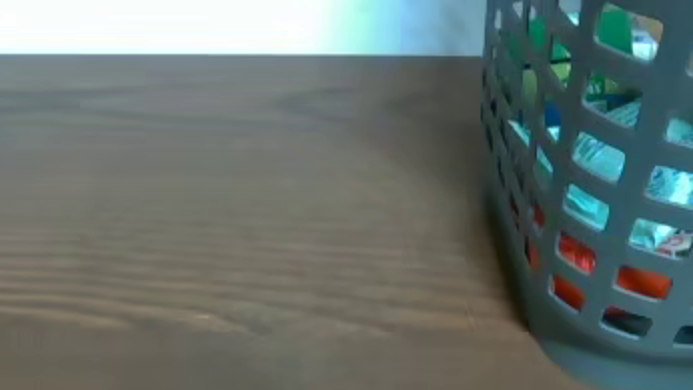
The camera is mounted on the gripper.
[request] Checking: how far is the spot at pixel 95,207 from my camera right now?
A) 167 mm
B) 623 mm
C) 402 mm
D) 259 mm
[reply] C
[request] which one is more distant the spot at pixel 409,165 or the spot at pixel 325,297
A) the spot at pixel 409,165
B) the spot at pixel 325,297
[reply] A
[request] Can you tell me which is farther away, the spot at pixel 9,41 or the spot at pixel 433,257?
A) the spot at pixel 9,41
B) the spot at pixel 433,257
[reply] A
